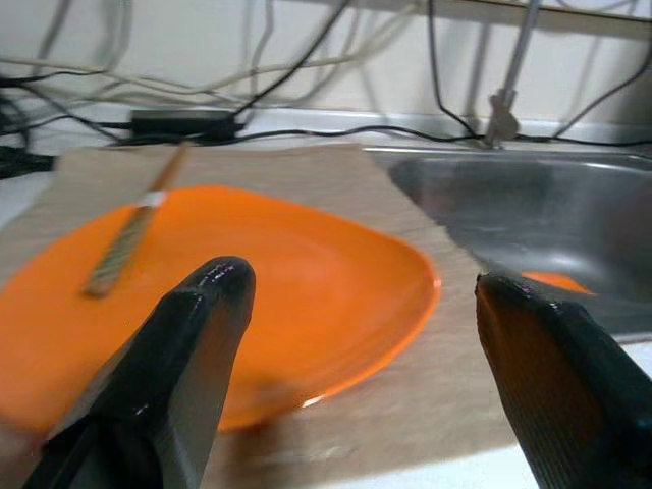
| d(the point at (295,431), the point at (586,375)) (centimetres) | 13.0 |
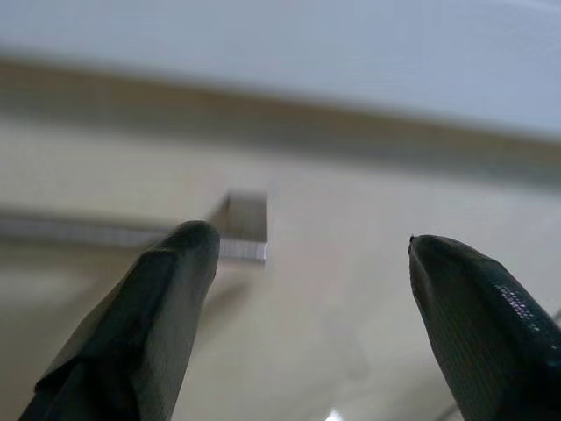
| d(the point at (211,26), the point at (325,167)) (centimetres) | 6.5 |
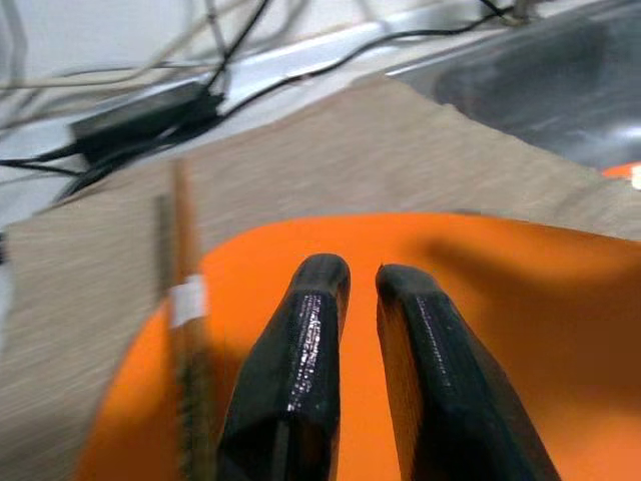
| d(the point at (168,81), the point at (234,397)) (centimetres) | 42.3 |
